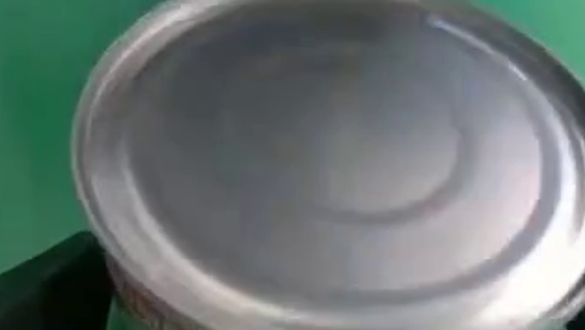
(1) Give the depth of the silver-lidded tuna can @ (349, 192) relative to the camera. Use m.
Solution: 0.086
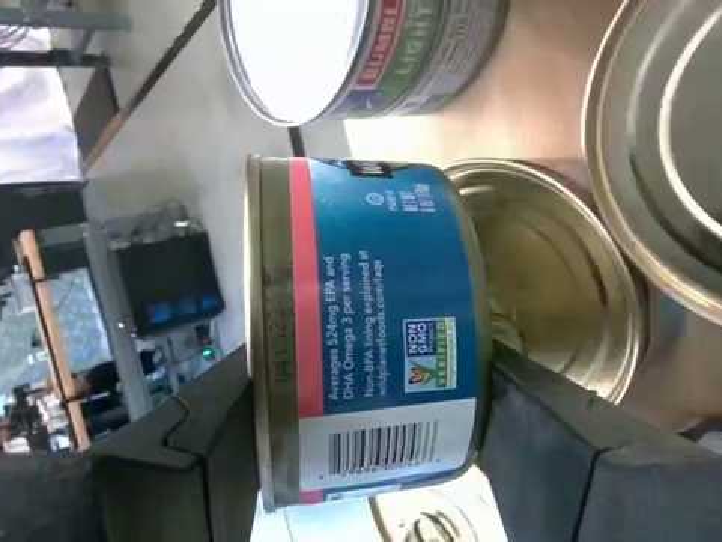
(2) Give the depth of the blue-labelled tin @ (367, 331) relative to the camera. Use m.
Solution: 0.082
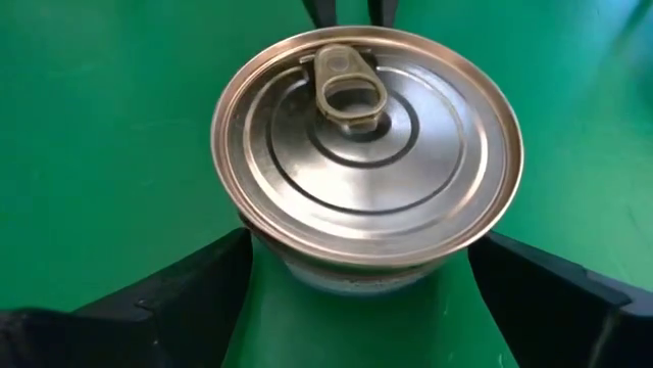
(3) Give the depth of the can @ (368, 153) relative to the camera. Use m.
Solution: 0.093
